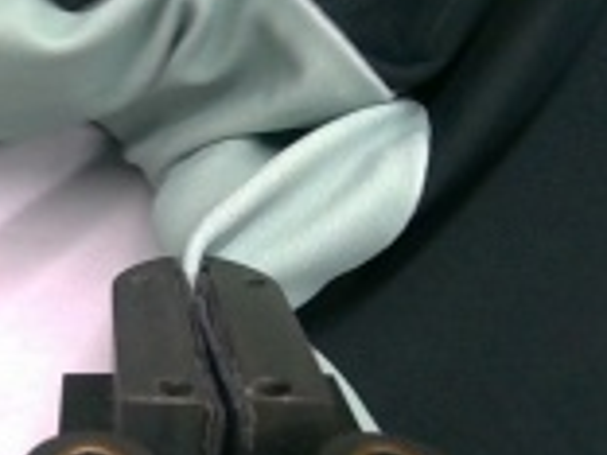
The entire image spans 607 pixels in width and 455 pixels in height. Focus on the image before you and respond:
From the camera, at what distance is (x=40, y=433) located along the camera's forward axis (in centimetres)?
13.6

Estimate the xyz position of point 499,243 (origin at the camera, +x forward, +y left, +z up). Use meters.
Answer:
(0.193, -0.040, -0.004)

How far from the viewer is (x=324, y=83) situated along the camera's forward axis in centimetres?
17.1

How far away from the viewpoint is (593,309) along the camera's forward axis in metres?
0.192

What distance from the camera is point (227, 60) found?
0.544ft

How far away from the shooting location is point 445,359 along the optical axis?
0.582ft

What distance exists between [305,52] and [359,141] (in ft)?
0.066

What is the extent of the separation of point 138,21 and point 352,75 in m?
0.044

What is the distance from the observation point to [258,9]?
0.164 metres

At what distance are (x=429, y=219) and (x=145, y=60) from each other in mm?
70

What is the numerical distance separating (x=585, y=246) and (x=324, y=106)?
0.220 feet

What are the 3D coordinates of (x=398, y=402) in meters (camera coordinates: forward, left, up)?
(0.170, -0.017, -0.034)

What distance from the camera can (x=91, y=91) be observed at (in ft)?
0.522

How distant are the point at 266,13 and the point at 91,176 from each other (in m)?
0.046

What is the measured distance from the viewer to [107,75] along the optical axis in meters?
0.158

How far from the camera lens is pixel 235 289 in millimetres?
110

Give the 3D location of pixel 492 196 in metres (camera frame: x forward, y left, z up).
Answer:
(0.199, -0.039, 0.006)
